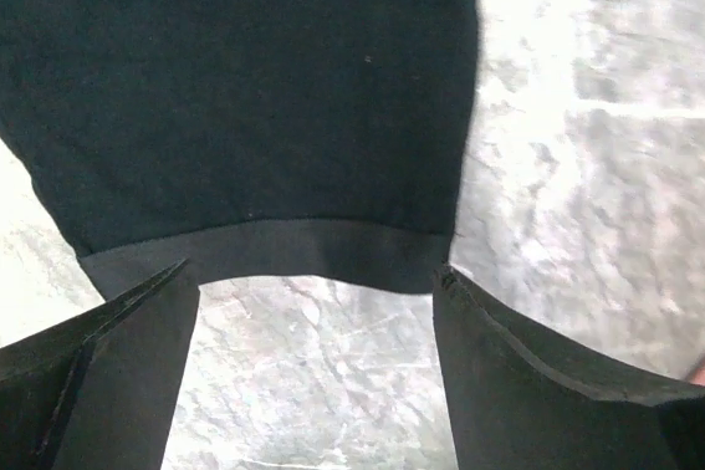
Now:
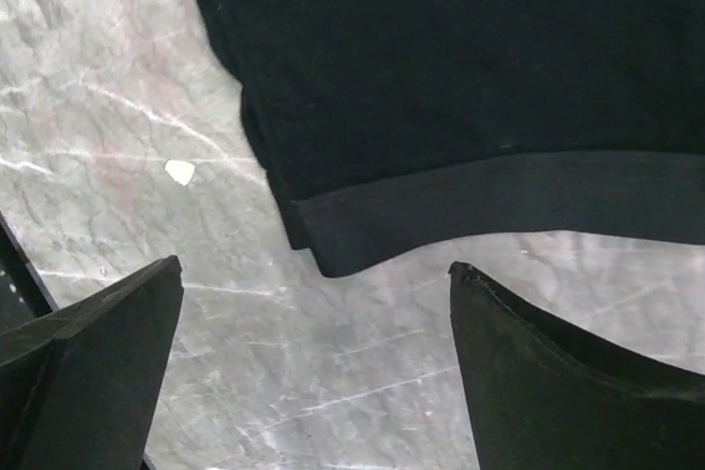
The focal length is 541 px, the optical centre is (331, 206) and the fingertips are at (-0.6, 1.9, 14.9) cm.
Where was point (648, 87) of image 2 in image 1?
[352, 175]
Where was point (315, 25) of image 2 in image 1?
[81, 122]
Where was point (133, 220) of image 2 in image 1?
out of view
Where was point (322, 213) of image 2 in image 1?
[106, 265]
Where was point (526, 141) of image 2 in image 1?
[265, 211]
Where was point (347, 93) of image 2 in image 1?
[116, 175]
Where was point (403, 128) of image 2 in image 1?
[165, 201]
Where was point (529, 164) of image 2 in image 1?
[271, 228]
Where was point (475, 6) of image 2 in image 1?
[208, 112]
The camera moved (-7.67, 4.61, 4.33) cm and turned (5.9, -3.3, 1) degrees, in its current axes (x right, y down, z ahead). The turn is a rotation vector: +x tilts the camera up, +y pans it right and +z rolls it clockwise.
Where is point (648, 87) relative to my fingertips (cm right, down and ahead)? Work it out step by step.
Same point in image 1: (352, 175)
Lens distortion: small
Corrected for the turn = (352, 175) rotated by (-5.9, 3.3, -1) degrees = (383, 230)
Parallax in x = 383 - 648 = -265 px
Pixels from centre = 383 - 331 = 52 px
Depth = (focal length * move right - pixels from centre * move ahead) / parallax = (541 * (-7.67) - 52 * 4.33) / (-265) = (-4149.47 - 225.16) / (-265) = -4374.63 / (-265) = 16.5 cm
Right of the camera = (x - centre x) * depth / focal length = (648 - 331) * 16.5 / 541 = 9.7 cm
Down from the camera = (y - centre y) * depth / focal length = (87 - 206) * 16.5 / 541 = -3.6 cm
From the fingertips = (right, down, depth) - fingertips = (9.7, -3.6, 16.5) - (-0.6, 1.9, 14.9) = (10.3, -5.5, 1.6) cm
Would closing now pinch that exact spot? no
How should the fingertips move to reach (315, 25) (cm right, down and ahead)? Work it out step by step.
Same point in image 1: (81, 122)
Lens distortion: small
Corrected for the turn = (81, 122) rotated by (-5.9, 3.3, -1) degrees = (119, 184)
Parallax in x = 119 - 315 = -196 px
Pixels from centre = 119 - 331 = -212 px
Depth = (focal length * move right - pixels from centre * move ahead) / parallax = (541 * (-7.67) - (-212) * 4.33) / (-196) = (-4149.47 - (-917.96)) / (-196) = -3231.51 / (-196) = 16.5 cm
Right of the camera = (x - centre x) * depth / focal length = (315 - 331) * 16.5 / 541 = -0.5 cm
Down from the camera = (y - centre y) * depth / focal length = (25 - 206) * 16.5 / 541 = -5.5 cm
From the fingertips = (right, down, depth) - fingertips = (-0.5, -5.5, 16.5) - (-0.6, 1.9, 14.9) = (0.1, -7.4, 1.6) cm
Would closing now pinch that exact spot? no
